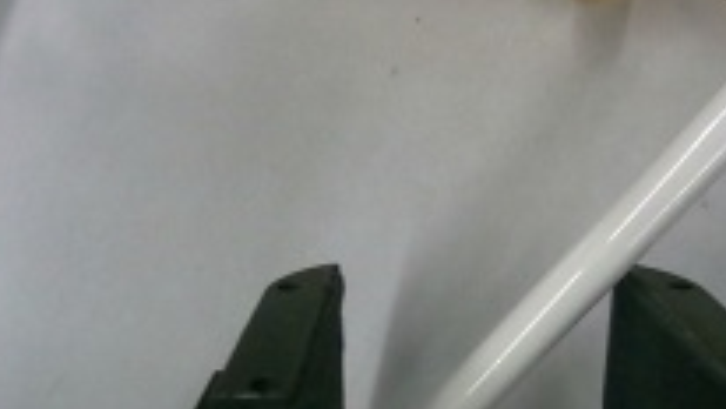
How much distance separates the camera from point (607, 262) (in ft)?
0.269

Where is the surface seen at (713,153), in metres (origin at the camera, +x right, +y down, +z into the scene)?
(0.036, -0.005, 0.077)

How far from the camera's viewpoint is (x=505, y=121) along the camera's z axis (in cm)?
13.0

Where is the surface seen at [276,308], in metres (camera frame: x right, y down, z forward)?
(-0.010, 0.012, 0.087)

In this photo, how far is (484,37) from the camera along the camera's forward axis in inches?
5.31

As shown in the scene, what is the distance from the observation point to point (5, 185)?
14.5cm

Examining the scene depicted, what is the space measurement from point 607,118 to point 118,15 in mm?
92

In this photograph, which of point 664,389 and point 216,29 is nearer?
point 664,389

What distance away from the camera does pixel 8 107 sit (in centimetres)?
14.9

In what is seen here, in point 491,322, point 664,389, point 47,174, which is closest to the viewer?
point 664,389

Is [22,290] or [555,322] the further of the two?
[22,290]

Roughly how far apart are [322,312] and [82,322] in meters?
0.065

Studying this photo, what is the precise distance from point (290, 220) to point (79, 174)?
0.133 ft

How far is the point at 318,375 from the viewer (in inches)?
3.07

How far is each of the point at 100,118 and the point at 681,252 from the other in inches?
4.11

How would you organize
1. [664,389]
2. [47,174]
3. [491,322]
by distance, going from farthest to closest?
[47,174] > [491,322] > [664,389]

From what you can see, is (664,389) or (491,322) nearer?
(664,389)

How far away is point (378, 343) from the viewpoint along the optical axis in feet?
0.407

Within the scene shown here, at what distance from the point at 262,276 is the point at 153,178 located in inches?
1.09

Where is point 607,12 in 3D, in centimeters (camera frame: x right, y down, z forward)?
(4.2, -3.3, 13.2)

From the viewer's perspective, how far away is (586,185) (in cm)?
12.5

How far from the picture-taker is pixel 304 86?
13.9 cm

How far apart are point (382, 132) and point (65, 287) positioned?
6.2 centimetres
